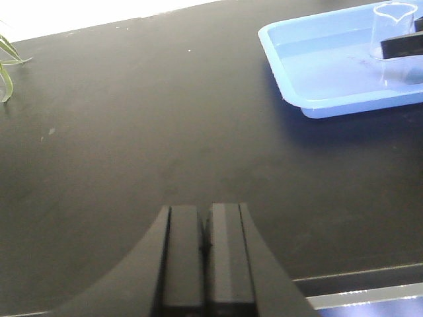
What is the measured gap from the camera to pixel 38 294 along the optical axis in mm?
256

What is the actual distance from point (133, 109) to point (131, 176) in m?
0.141

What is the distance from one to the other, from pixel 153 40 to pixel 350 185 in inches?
20.19

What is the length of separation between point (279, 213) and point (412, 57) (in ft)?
0.984

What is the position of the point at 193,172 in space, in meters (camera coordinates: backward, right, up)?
(-0.331, -0.011, -0.028)

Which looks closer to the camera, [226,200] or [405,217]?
[405,217]

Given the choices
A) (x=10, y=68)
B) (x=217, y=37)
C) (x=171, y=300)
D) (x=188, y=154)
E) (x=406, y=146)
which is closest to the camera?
(x=171, y=300)

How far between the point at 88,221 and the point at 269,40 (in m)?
0.345

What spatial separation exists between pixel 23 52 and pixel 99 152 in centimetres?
52.5

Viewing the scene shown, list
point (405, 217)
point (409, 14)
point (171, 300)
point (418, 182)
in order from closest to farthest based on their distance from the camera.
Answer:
point (171, 300) → point (405, 217) → point (418, 182) → point (409, 14)

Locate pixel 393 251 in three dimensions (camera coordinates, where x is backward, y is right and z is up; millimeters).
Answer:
(-228, 132, -74)

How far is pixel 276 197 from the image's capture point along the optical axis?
0.283 m

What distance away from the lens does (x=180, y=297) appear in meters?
0.075

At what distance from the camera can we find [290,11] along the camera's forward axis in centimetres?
64.4

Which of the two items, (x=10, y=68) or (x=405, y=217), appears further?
(x=10, y=68)

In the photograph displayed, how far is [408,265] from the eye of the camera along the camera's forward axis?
0.219 metres

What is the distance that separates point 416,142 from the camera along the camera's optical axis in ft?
0.990

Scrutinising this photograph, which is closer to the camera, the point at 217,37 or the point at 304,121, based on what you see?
the point at 304,121

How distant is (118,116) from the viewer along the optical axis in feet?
1.480

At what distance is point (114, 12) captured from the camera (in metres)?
0.825

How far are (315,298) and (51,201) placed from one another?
264mm

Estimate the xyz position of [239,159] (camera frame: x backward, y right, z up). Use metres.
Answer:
(-0.331, 0.036, -0.015)

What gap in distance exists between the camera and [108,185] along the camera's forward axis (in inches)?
13.42
